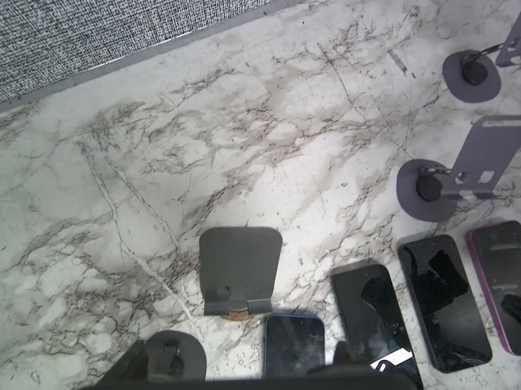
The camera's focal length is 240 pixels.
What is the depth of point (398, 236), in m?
0.315
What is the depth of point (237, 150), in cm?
33.2
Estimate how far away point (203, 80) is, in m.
0.349
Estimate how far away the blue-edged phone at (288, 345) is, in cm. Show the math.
Real size ≈ 7.1 cm
Opposite edges: (264, 345), (324, 345)
Size in pixels = 324 − 264 = 60 px
Depth = focal length × real size ÷ size in pixels = 240 × 7.1 ÷ 60 = 28.4 cm
